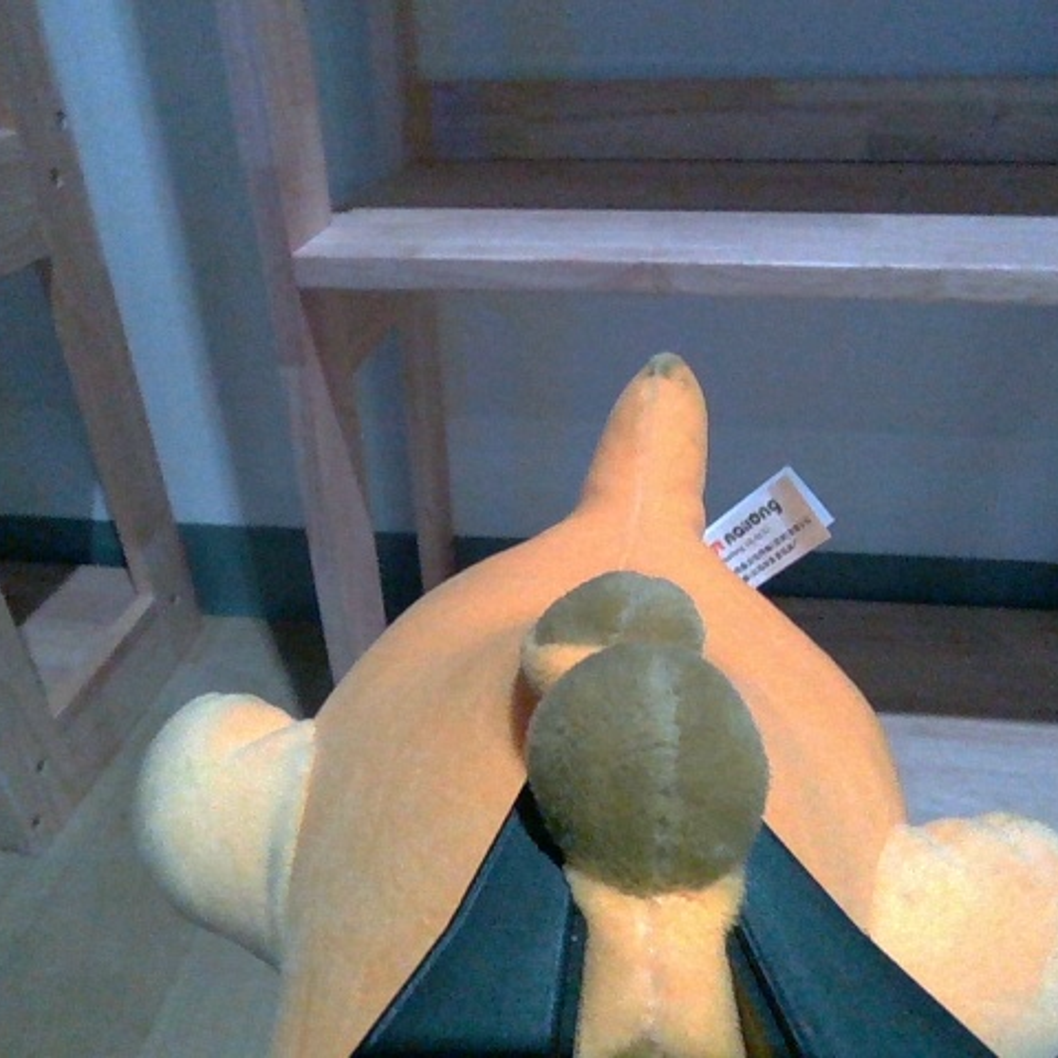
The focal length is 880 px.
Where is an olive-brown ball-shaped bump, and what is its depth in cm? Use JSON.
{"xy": [649, 765], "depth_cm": 6.8}
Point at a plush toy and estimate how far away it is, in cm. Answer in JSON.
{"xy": [598, 666], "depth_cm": 7.5}
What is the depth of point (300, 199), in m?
0.455
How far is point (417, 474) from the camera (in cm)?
78.8
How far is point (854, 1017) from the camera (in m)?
0.060
